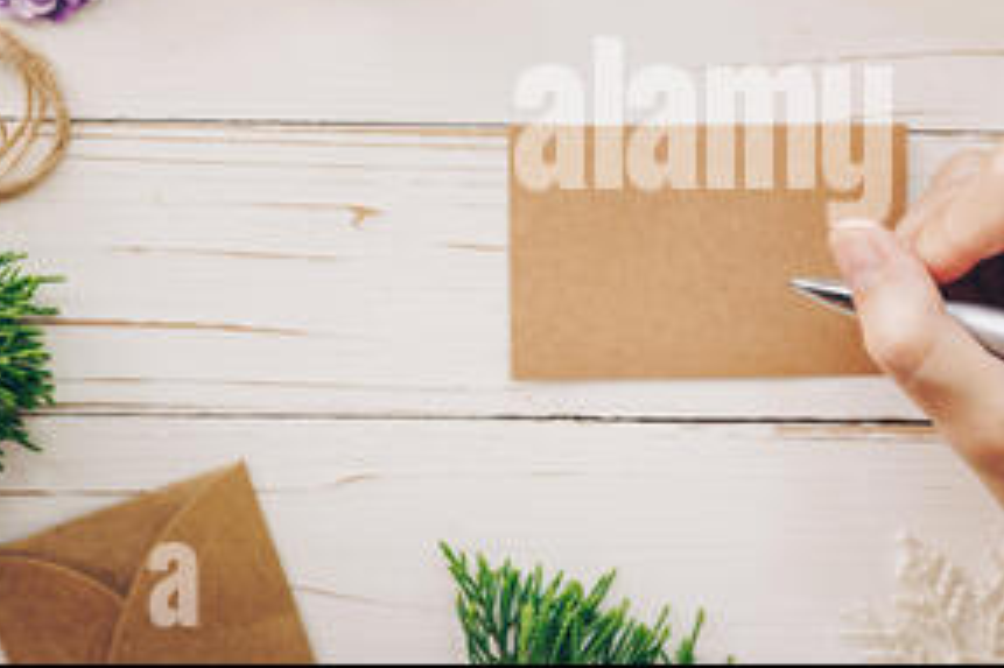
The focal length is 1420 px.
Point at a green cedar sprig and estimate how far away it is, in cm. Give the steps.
Location: (554, 620)
Edges: (460, 599), (694, 652)
Apparent size = √((694 − 460)² + (652 − 599)²) = 240 px
Real size ≈ 5.9 cm
Distance from the camera = focal length × real size ÷ apparent size = 1420 × 5.9 ÷ 240 = 34.9 cm
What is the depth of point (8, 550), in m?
0.354
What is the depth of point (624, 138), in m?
0.354
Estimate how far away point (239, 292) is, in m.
0.356
